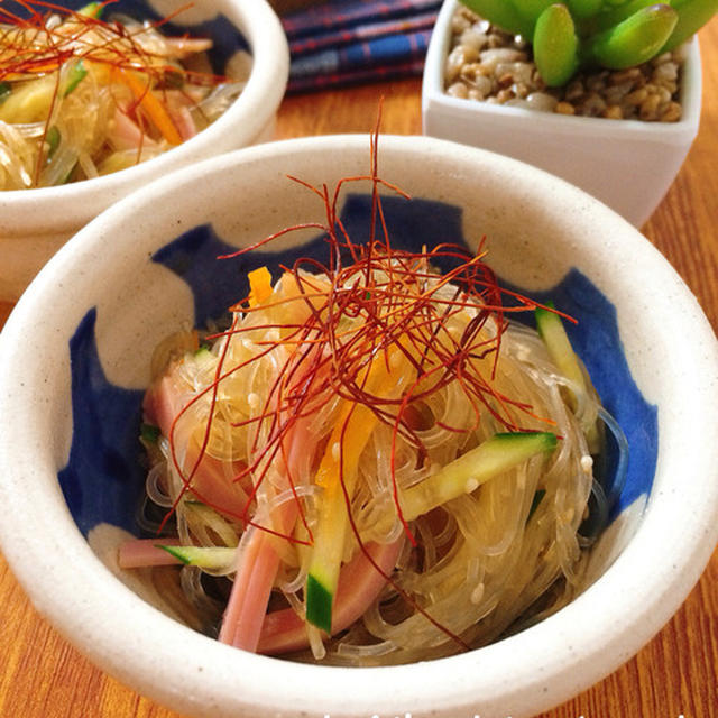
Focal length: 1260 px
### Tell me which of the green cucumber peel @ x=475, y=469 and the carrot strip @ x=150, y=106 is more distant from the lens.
the carrot strip

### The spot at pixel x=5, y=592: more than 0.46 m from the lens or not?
nope

